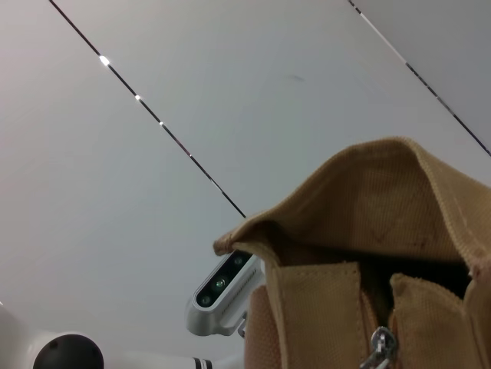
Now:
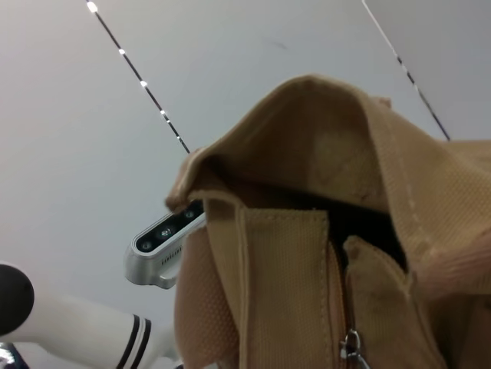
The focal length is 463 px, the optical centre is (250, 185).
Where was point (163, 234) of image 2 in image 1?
[217, 284]
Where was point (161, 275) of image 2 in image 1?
[222, 325]
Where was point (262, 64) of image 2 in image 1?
[280, 98]
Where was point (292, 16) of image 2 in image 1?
[301, 47]
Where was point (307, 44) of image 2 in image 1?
[320, 70]
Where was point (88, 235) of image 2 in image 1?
[143, 288]
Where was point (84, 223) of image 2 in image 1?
[137, 276]
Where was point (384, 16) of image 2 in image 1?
[391, 30]
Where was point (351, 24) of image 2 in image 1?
[360, 44]
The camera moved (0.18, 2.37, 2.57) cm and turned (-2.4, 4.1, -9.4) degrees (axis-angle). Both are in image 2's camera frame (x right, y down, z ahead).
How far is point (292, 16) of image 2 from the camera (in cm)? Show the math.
Same point in image 1: (301, 47)
Lens distortion: small
Corrected for the turn = (301, 47) rotated by (2.4, -4.1, 9.4) degrees = (292, 34)
Parallax in y = 34 − 16 = 18 px
Pixels from centre = 34 − 185 = -151 px
Depth = (focal length × move down − pixels from centre × move ahead) ÷ parallax = (463 × 2.37 − (-151) × 2.57) ÷ 18 = (1097.31 − (-388.07)) ÷ 18 = 1485.38 ÷ 18 = 82.5 cm
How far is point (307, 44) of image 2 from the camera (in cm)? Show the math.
Same point in image 1: (320, 70)
Lens distortion: small
Corrected for the turn = (320, 70) rotated by (2.4, -4.1, 9.4) degrees = (307, 61)
Parallax in y = 61 − 44 = 17 px
Pixels from centre = 61 − 185 = -124 px
Depth = (focal length × move down − pixels from centre × move ahead) ÷ parallax = (463 × 2.37 − (-124) × 2.57) ÷ 17 = (1097.31 − (-318.68)) ÷ 17 = 1415.99 ÷ 17 = 83.3 cm
